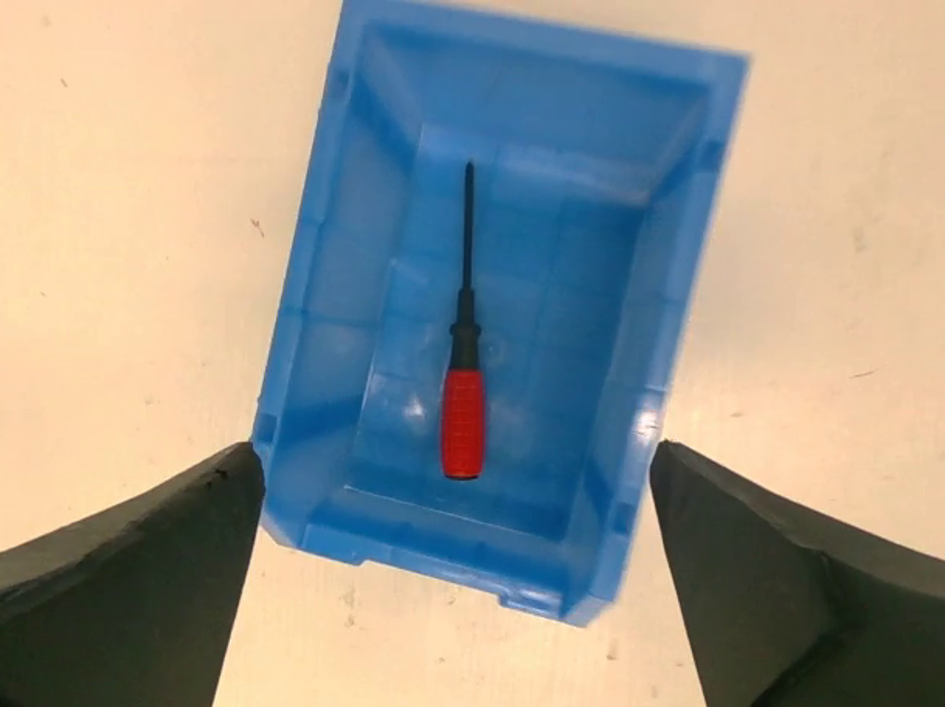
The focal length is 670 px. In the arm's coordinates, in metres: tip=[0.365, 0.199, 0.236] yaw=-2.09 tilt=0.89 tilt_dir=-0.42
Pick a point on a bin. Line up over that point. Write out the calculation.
Bin: pixel (318, 310)
Going straight down, the gripper lands at: (512, 413)
Error right in the picture ≈ -0.074 m
Error up in the picture ≈ 0.047 m
Picture right, in the arm's axes = (cos(yaw), sin(yaw)) = (cos(-2.09), sin(-2.09)) = (-0.496, -0.868)
Picture up, in the arm's axes = (-sin(yaw), cos(yaw)) = (0.868, -0.496)
Move = error right * picture right + error up * picture up = -0.074 * (-0.496, -0.868) + 0.047 * (0.868, -0.496) = (0.077, 0.041) m
Goal = tip + move = (0.365, 0.199) + (0.077, 0.041) = (0.442, 0.240) m
Length of the move = sqrt(0.077^2 + 0.041^2) = 0.087 m
Lined up before moving (within 0.02 m)? 0.087 >= 0.02, so no
